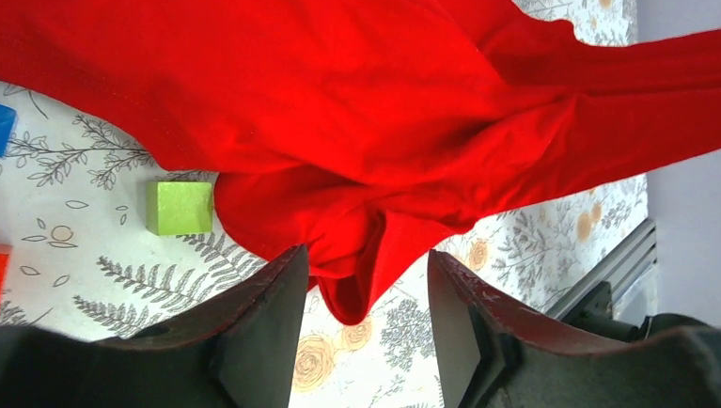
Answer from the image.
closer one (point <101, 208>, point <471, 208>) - point <101, 208>
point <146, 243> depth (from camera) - 0.206 meters
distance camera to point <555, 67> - 0.350 meters
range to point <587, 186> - 0.328 meters
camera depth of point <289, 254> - 0.131 meters
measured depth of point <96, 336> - 0.196 meters
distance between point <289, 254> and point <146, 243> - 0.113 meters
